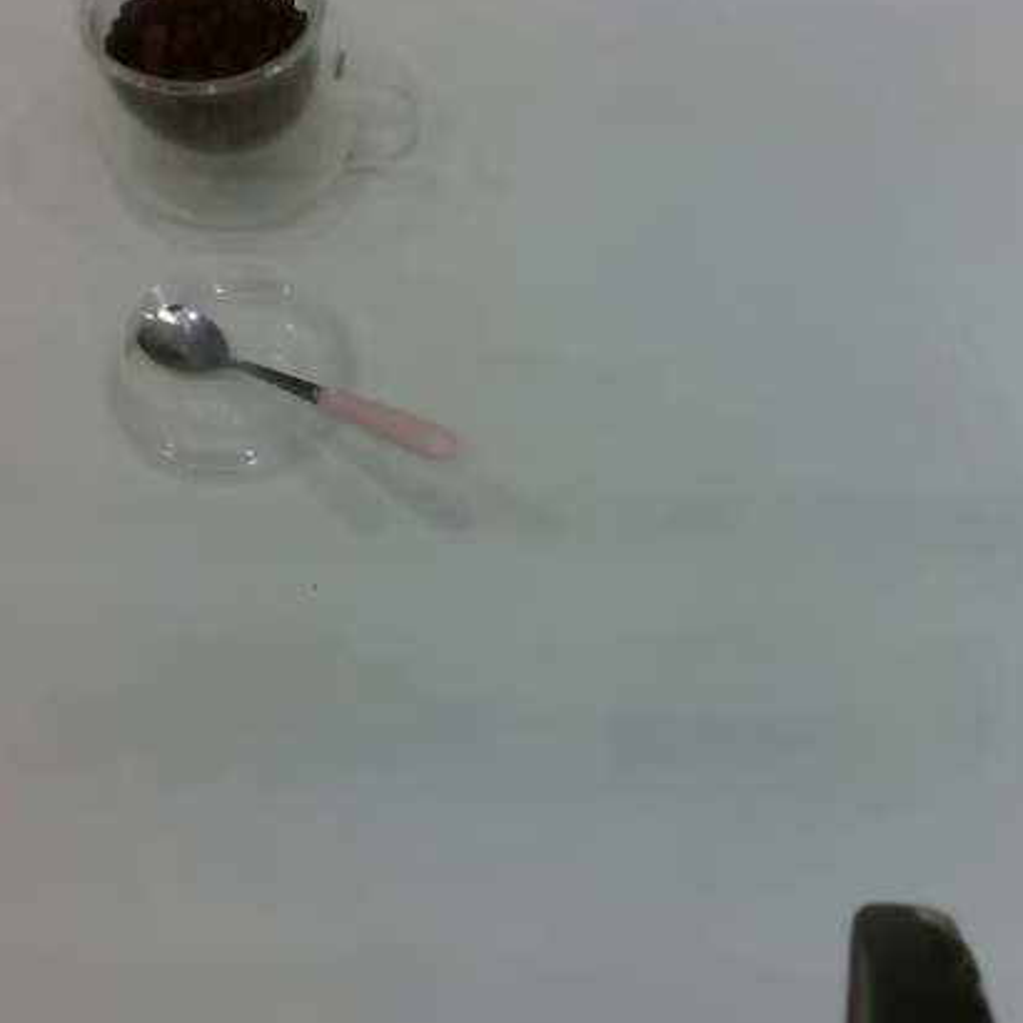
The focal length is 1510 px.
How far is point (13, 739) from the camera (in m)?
0.489
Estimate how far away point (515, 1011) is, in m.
0.457
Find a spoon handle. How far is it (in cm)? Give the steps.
Location: (422, 435)
Edge pixels: (250, 362), (456, 451)
Span in pixels = sqrt((456 - 250)^2 + (451 - 362)^2) = 224 px
Physical span: about 8.6 cm
Distance = focal length * physical span / span in pixels = 1510 * 8.6 / 224 = 58.0 cm
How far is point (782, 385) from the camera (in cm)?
56.8
